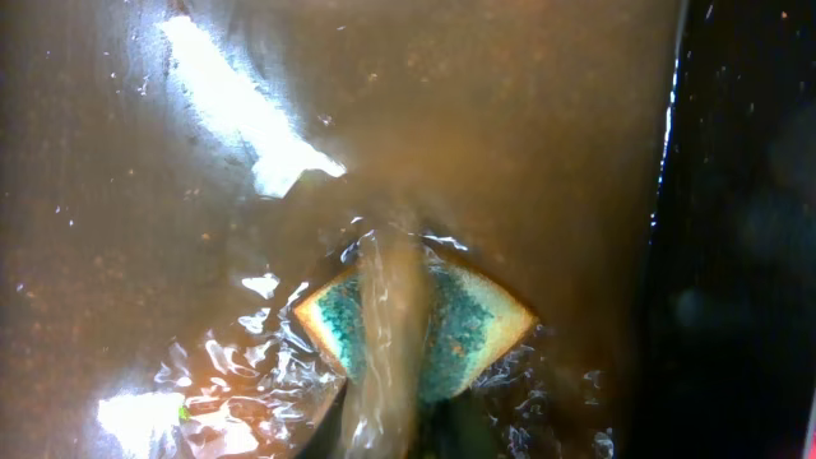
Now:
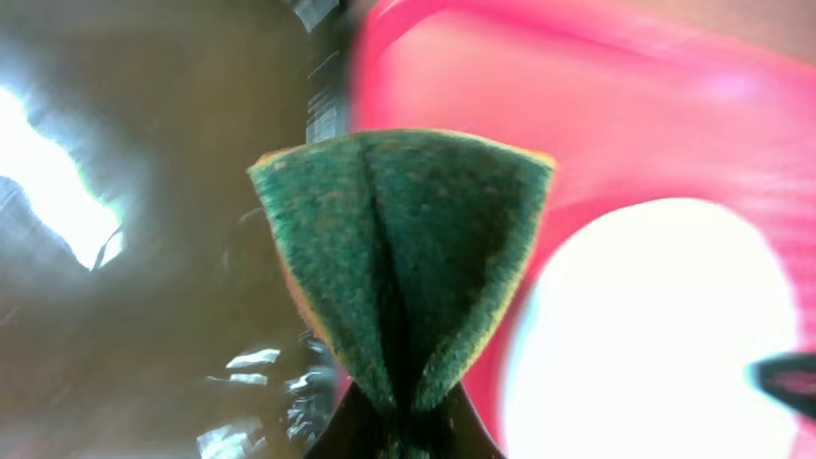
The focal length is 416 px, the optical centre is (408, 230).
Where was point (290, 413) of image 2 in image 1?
out of view
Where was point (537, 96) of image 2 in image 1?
out of view
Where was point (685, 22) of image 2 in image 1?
out of view
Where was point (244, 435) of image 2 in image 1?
out of view
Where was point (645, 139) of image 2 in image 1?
out of view
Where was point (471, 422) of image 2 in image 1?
on the gripper
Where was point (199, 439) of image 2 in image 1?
out of view
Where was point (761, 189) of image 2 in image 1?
out of view
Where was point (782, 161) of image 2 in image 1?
out of view
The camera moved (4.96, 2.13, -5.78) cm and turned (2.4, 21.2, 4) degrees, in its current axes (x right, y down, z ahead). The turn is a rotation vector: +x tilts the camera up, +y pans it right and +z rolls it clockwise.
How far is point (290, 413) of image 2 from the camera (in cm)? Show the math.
Match in image 1: out of view, so can't triangulate
Depth ~ 16.2 cm
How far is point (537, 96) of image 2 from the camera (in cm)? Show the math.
Match in image 1: out of view, so can't triangulate
Depth ~ 19.5 cm
